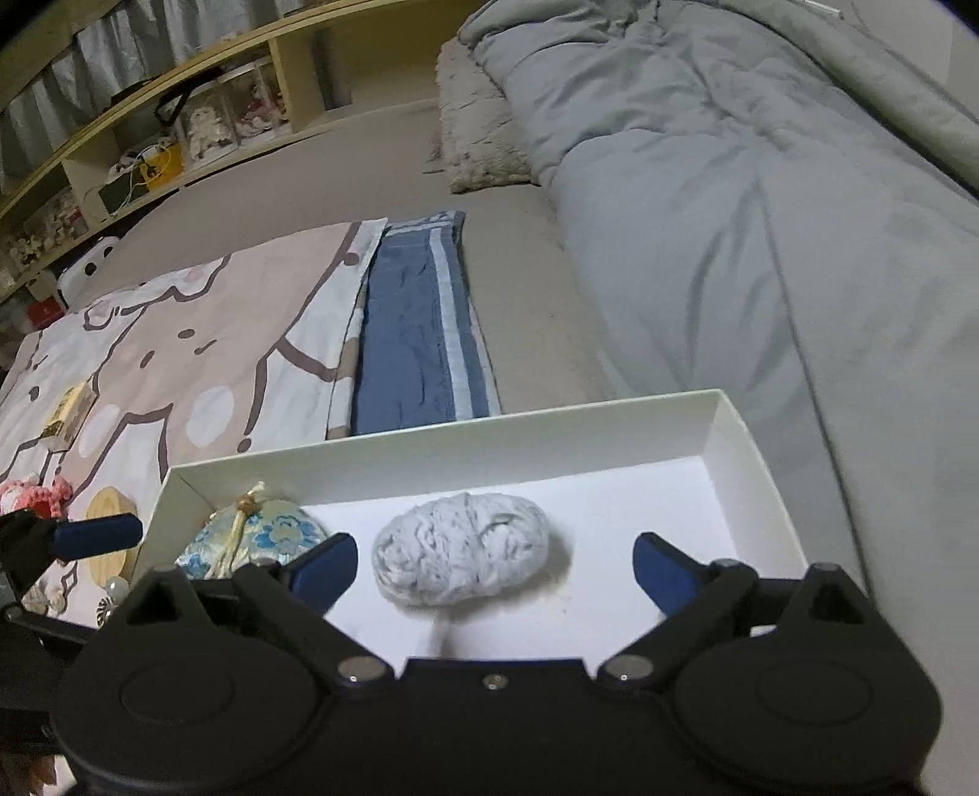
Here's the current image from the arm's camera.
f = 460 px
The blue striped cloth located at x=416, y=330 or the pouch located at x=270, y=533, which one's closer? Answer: the pouch
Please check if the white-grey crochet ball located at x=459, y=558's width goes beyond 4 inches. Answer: no
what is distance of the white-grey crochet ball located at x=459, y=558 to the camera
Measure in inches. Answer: 7.0 inches
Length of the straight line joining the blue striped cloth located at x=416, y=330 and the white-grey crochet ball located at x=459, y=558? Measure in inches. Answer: 7.9 inches
